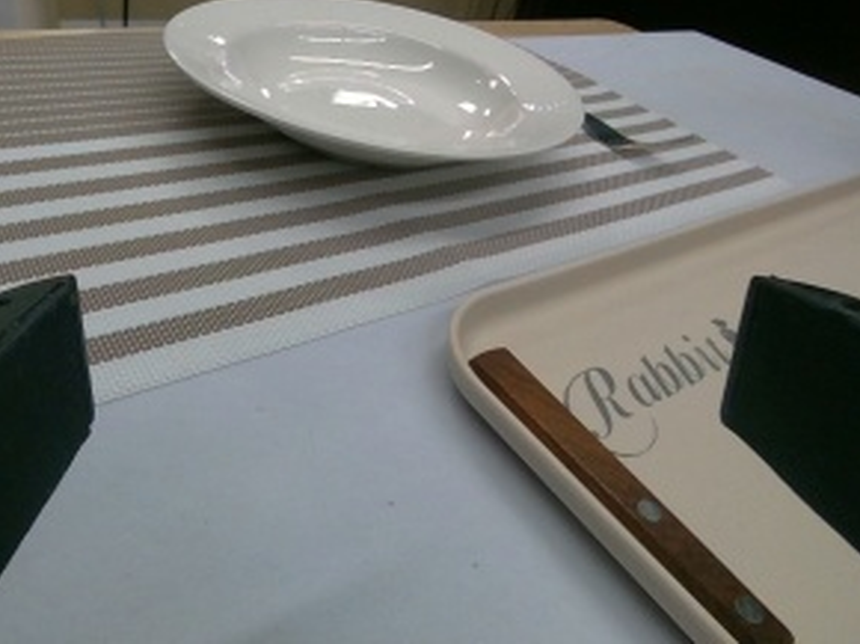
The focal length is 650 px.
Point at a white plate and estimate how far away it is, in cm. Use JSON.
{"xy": [375, 78], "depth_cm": 38.2}
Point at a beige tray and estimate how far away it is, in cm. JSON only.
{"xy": [615, 324], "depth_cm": 23.7}
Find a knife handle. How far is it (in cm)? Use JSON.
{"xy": [535, 408], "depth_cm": 18.2}
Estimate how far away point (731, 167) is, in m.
0.389
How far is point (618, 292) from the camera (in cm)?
25.4
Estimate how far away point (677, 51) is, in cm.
59.5
